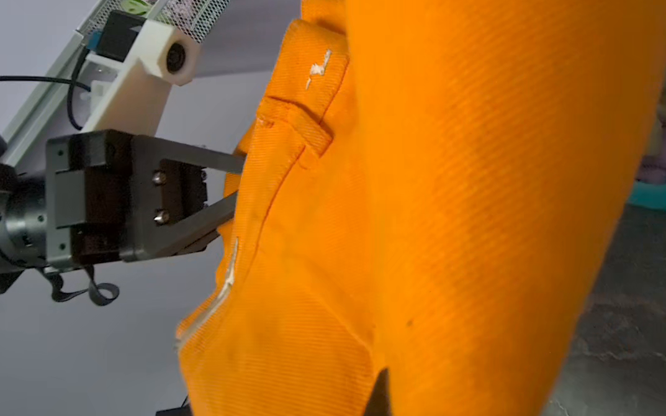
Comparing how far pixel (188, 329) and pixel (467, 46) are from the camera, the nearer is pixel (467, 46).
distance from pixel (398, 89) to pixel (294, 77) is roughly 16.0 centimeters
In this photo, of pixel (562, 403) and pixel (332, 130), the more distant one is pixel (562, 403).
